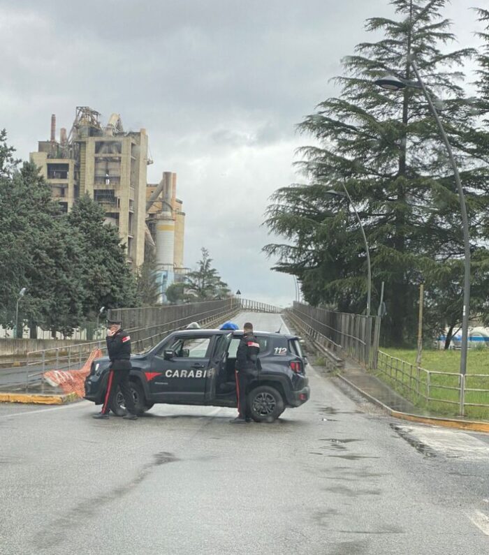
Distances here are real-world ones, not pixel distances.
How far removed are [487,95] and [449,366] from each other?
23.2 metres

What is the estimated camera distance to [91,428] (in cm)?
1372

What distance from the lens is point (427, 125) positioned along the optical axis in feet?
156

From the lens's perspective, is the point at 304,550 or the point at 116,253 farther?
the point at 116,253

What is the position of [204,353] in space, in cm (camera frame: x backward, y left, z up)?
(-1617, 74, -140)

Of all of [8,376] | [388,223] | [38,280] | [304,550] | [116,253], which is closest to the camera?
[304,550]

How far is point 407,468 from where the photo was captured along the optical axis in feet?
35.3

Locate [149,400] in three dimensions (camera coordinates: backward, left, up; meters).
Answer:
(-16.16, 1.73, -2.25)

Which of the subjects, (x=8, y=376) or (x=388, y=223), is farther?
(x=388, y=223)

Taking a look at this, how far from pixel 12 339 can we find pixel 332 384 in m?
23.0

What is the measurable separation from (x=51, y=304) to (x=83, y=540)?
164 ft

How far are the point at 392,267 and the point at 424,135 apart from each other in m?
7.86

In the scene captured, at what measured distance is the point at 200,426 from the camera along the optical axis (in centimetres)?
1480

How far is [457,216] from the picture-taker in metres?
47.9

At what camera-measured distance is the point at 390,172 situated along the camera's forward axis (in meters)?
50.1

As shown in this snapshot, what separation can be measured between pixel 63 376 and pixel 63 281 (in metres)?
35.5

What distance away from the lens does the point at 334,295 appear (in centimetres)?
4916

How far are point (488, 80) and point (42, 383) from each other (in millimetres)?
37124

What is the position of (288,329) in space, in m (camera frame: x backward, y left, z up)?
(-77.69, -3.91, -4.61)

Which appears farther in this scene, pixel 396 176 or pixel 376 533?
pixel 396 176

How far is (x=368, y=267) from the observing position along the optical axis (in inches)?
1667

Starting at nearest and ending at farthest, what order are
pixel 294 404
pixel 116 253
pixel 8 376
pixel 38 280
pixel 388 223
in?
pixel 294 404 → pixel 8 376 → pixel 388 223 → pixel 38 280 → pixel 116 253

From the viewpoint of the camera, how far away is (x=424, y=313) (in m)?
54.5
